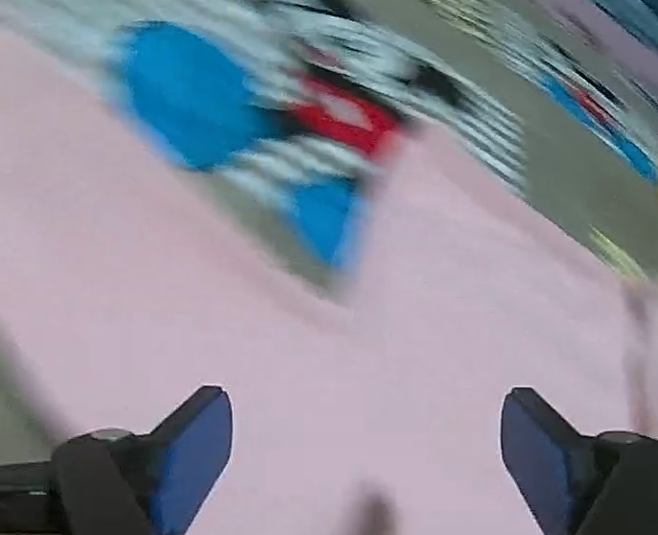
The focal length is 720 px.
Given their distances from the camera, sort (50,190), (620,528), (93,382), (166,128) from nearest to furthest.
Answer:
(620,528)
(93,382)
(50,190)
(166,128)

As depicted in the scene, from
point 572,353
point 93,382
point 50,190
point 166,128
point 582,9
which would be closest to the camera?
point 93,382

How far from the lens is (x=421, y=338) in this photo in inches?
10.76

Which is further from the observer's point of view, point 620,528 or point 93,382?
point 93,382

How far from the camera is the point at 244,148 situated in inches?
11.89

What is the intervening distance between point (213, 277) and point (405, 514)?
0.316ft

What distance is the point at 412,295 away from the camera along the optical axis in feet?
0.95

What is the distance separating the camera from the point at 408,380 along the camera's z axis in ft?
0.82

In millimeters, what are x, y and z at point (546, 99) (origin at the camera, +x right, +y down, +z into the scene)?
(214, -166, 670)

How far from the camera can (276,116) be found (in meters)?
0.34

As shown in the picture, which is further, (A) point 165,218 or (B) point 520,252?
(B) point 520,252

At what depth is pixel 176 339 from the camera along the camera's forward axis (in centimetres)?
20.5

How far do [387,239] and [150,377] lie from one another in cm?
14.8

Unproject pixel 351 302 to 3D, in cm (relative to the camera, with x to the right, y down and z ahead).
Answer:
(0.8, 1.3, 26.6)

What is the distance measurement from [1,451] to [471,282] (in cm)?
22.3

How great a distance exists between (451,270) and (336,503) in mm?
148

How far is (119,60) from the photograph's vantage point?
0.30m

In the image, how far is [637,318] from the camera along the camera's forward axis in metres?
0.38

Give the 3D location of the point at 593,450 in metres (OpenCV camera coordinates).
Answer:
(0.038, 0.027, 0.096)

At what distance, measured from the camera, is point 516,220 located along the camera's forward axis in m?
0.39

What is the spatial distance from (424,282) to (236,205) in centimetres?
8.8

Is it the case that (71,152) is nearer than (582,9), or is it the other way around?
(71,152)

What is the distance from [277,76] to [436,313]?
6.45 inches
